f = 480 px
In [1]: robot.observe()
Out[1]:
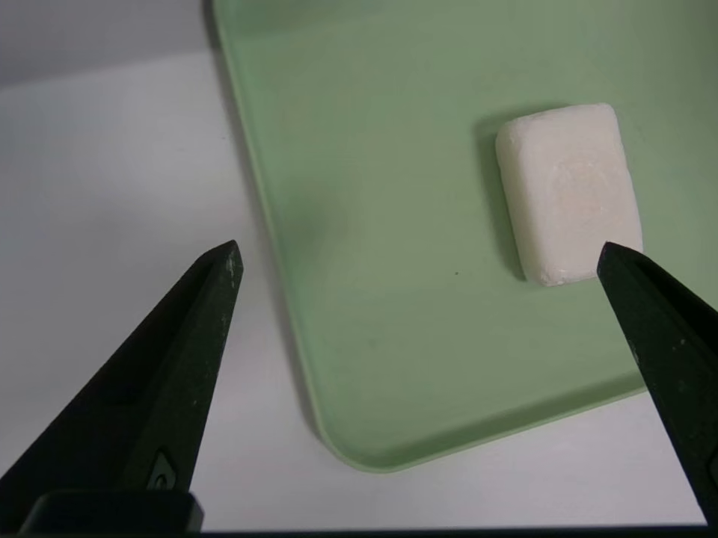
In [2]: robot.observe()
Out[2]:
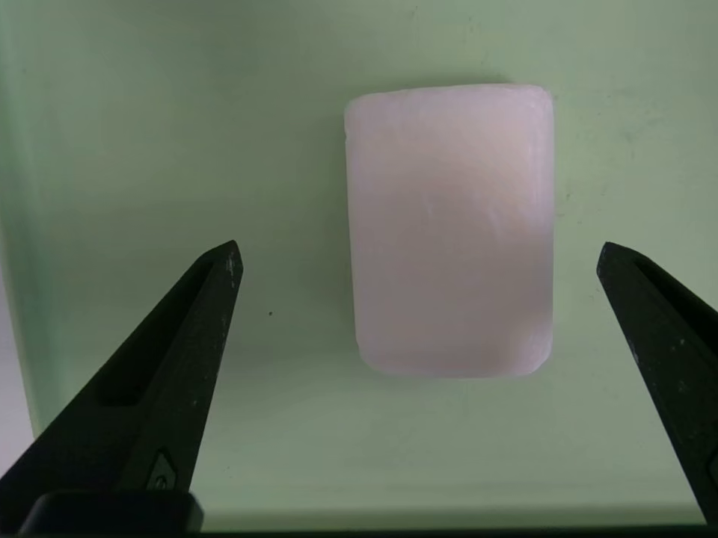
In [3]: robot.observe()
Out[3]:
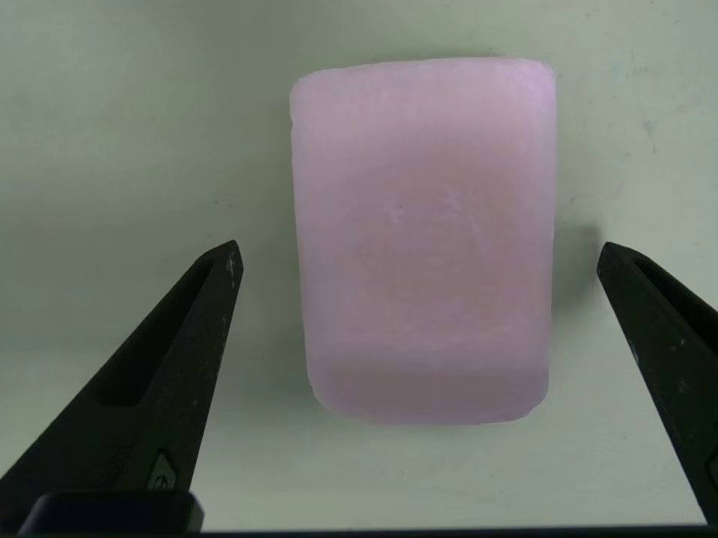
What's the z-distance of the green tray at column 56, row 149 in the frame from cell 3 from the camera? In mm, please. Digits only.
140
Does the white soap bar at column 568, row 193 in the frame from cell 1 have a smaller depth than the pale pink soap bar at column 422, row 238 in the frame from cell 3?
No.
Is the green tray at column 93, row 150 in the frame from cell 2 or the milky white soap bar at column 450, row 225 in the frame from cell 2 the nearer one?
milky white soap bar
